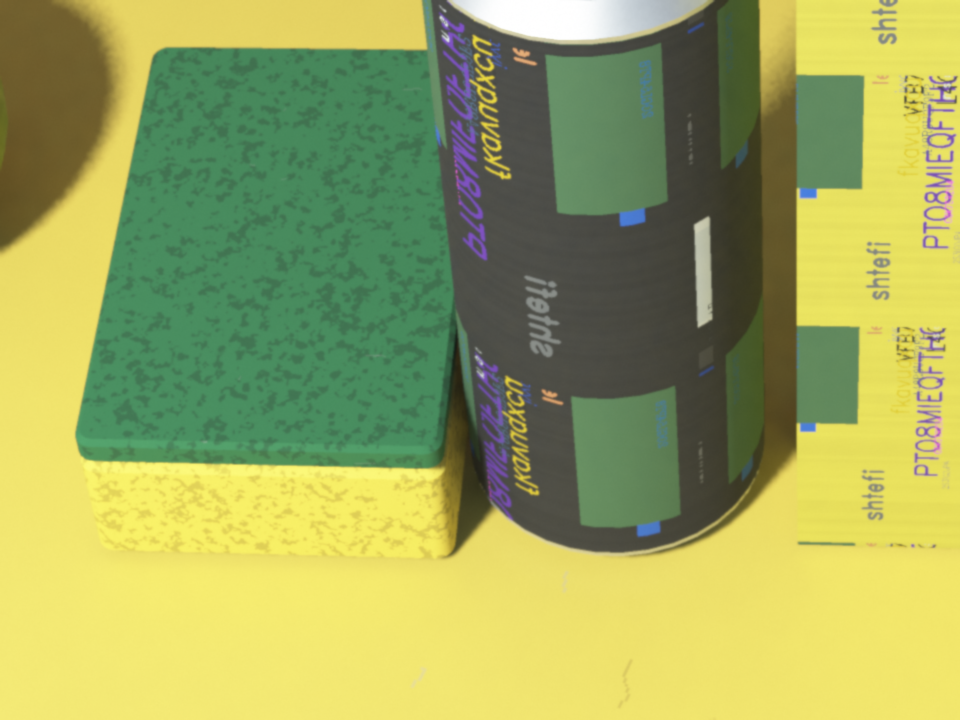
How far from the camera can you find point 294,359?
62.6 cm

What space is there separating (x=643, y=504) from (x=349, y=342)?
59 mm

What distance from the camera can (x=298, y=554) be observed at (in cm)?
63.5

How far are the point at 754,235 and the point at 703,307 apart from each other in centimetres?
1.5

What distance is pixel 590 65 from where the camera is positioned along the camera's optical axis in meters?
0.537

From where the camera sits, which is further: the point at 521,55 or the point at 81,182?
the point at 81,182

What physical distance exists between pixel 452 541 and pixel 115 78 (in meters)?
0.144

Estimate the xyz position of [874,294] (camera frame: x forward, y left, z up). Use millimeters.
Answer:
(579, -64, 11)

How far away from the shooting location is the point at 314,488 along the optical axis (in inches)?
24.43

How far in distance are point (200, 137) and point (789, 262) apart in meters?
0.114

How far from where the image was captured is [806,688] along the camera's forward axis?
61.1 cm

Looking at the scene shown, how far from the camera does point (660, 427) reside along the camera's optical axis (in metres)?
0.603

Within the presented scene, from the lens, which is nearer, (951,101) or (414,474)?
(951,101)

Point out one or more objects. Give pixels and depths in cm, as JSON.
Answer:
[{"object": "sponge", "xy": [279, 314], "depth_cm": 63.3}]

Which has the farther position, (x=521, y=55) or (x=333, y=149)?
(x=333, y=149)

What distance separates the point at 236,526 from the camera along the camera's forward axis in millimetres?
631

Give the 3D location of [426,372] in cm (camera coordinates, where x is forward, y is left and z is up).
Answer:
(62.2, 0.9, -0.2)

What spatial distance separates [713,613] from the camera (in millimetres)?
623
